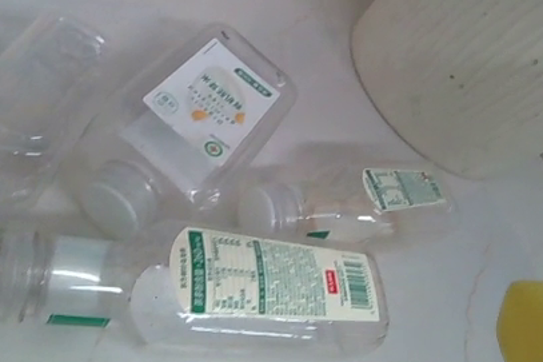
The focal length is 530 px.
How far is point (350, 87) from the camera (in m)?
0.500
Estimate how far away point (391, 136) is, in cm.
48.7
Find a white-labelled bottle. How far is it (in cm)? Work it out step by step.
Pixel: (171, 140)
Edge pixels: (121, 88), (232, 186)
Size in the image = sqrt((232 - 121)**2 + (186 - 88)**2) = 148 px
Real size ~ 8.4 cm
Depth = focal length * real size / size in the image = 530 * 8.4 / 148 = 30.1 cm
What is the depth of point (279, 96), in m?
0.357
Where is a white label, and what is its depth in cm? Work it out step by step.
Pixel: (228, 274)
Edge pixels: (272, 318), (277, 242)
Size in the image = sqrt((277 - 272)**2 + (318 - 242)**2) = 76 px
Real size ~ 3.8 cm
Depth = focal length * real size / size in the image = 530 * 3.8 / 76 = 26.5 cm
